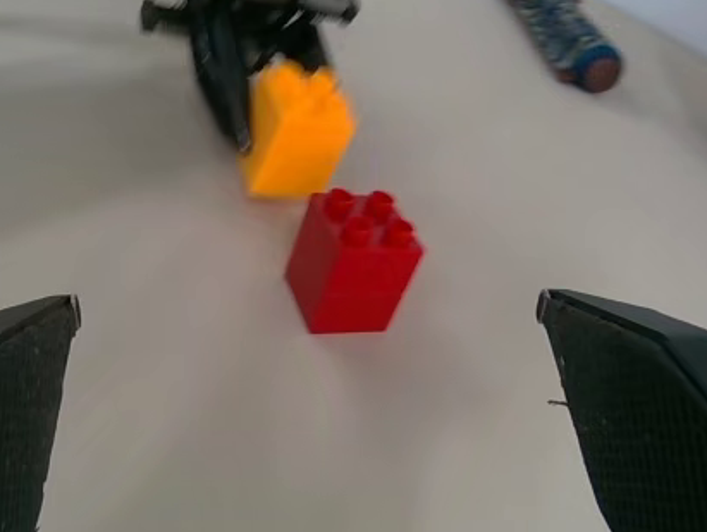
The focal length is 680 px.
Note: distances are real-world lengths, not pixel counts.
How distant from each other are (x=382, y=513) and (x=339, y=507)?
0.042 feet

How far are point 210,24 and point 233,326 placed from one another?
0.469 feet

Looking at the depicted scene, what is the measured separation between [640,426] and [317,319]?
0.162 metres

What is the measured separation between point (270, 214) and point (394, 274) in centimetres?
7.7

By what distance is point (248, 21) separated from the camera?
30.7cm

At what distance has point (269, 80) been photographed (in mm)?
270

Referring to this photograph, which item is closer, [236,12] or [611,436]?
[611,436]

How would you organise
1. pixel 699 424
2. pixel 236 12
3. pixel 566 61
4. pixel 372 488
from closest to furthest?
pixel 699 424, pixel 372 488, pixel 236 12, pixel 566 61

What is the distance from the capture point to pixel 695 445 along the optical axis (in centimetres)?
7.2

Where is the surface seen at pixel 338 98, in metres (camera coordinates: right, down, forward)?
(-0.007, -0.067, 0.274)

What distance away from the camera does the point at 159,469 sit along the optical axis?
0.182 m

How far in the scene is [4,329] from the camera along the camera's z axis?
7.6cm

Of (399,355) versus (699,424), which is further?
(399,355)

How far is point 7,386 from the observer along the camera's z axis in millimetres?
73

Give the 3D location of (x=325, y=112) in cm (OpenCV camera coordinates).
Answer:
(-1.1, -6.1, 26.9)

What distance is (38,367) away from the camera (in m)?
0.084

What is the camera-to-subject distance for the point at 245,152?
285 mm

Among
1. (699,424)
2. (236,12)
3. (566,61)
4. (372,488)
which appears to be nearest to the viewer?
(699,424)

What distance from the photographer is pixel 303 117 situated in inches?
10.35

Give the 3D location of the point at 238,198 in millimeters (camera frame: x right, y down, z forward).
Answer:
(-50, -29, 290)

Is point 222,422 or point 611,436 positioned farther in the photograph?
point 222,422

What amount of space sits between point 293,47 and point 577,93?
1.016ft
